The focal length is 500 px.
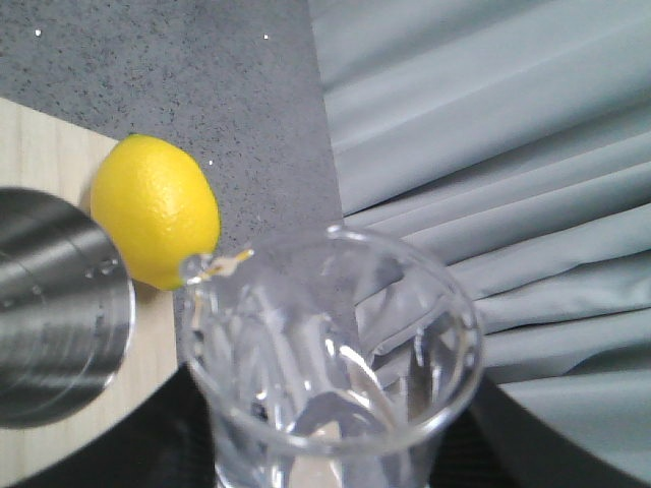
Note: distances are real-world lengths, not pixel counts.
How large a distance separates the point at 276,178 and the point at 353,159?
0.571 feet

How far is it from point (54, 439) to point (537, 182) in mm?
491

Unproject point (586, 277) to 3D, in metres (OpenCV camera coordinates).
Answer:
(0.257, 0.044, 0.502)

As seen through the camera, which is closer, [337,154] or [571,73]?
[571,73]

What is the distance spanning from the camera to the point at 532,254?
52.2 cm

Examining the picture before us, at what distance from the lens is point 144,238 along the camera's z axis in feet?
0.847

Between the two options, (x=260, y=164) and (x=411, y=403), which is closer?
(x=411, y=403)

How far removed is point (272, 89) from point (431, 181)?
0.747 ft

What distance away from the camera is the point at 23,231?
0.105 meters

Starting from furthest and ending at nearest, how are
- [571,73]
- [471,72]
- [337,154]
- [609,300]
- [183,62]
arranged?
[337,154] > [471,72] > [571,73] > [609,300] > [183,62]

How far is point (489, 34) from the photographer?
647 millimetres

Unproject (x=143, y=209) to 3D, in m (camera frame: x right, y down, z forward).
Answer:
(-0.095, -0.012, 0.257)

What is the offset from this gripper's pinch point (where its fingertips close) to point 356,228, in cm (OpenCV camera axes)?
(3.5, -3.9, 53.1)

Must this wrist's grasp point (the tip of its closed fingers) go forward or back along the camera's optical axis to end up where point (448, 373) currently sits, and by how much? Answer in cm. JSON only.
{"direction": "back", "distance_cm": 2.3}

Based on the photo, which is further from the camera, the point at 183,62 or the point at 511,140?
the point at 511,140

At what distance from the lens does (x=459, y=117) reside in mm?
608

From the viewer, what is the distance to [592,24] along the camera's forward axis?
1.904ft

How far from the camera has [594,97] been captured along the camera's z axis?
54.5 centimetres

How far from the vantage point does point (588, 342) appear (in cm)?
48.4

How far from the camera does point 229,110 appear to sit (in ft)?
1.591

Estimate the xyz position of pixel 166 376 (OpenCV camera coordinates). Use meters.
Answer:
(-0.099, 0.087, 0.305)

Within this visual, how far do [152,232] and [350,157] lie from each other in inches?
17.60

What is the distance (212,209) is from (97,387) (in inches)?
7.33

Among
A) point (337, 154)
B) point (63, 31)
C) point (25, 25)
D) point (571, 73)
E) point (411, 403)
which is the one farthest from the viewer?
point (337, 154)

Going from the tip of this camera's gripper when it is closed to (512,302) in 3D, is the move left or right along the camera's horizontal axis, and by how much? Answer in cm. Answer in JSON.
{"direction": "right", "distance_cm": 18.9}

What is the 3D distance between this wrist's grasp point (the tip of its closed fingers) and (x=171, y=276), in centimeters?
17.7

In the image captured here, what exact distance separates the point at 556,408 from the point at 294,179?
0.361 meters
